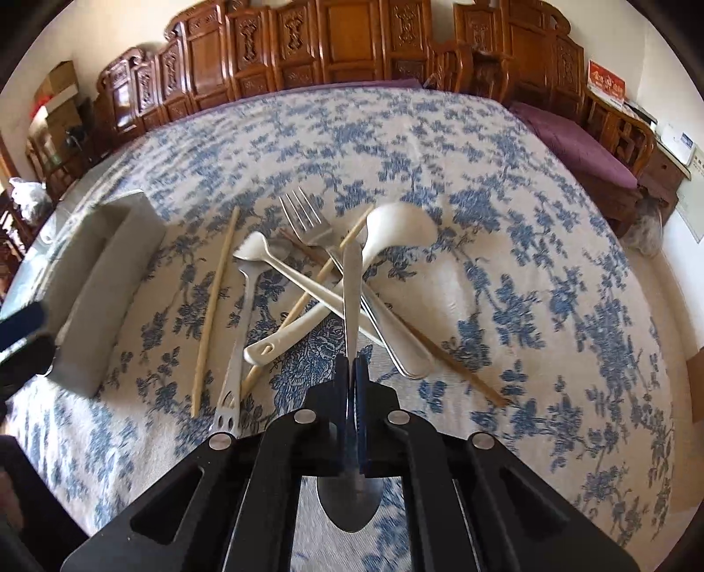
<question>I wonder if point (342, 97) is further away from the camera than point (488, 252).
[1] No
[2] Yes</question>
<answer>[2]</answer>
<question>What depth would a depth sensor at the camera report for point (165, 414)?
[1] 0.208 m
[2] 0.138 m
[3] 0.469 m
[4] 0.312 m</question>
<answer>[2]</answer>
<question>Along the viewing direction, how far away is point (123, 298)?
[1] 0.182 m
[2] 0.110 m</question>
<answer>[1]</answer>
<question>What is the Euclidean distance between point (165, 414) and point (123, 298)?
[1] 0.463 m
[2] 0.189 m
[3] 0.296 m
[4] 0.121 m</question>
<answer>[4]</answer>
<question>distance point (376, 139) and point (424, 90)
[1] 0.327 m
[2] 0.662 m</question>
<answer>[1]</answer>
